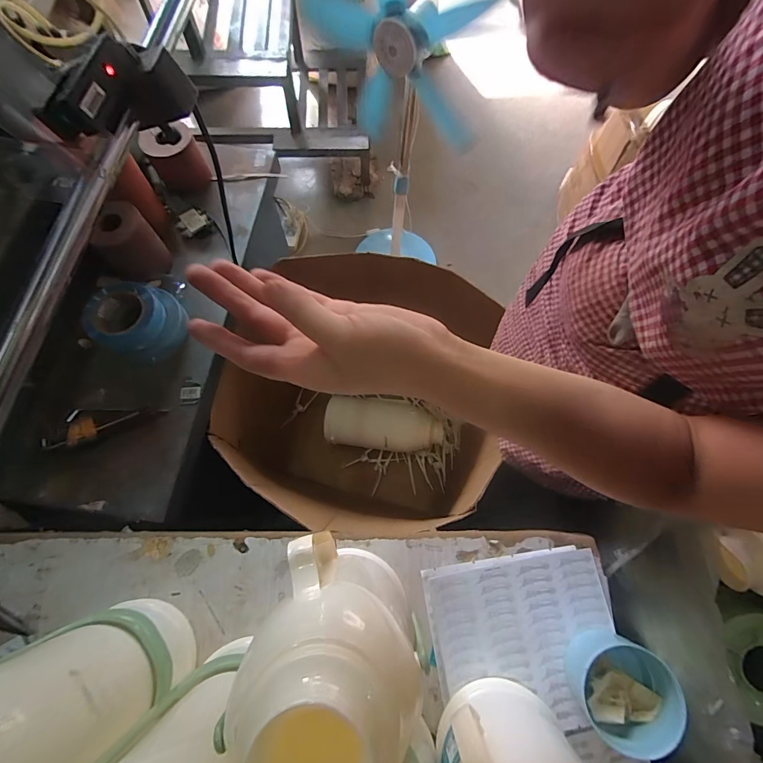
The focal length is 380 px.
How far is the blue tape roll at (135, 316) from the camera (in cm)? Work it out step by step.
Edge pixels: (81, 319), (188, 319)
Real size ≈ 18.8 cm
Size in the image = 188 - 81 = 107 px
Distance from the camera = focal length · real size / size in the image = 380 · 18.8 / 107 = 66.8 cm
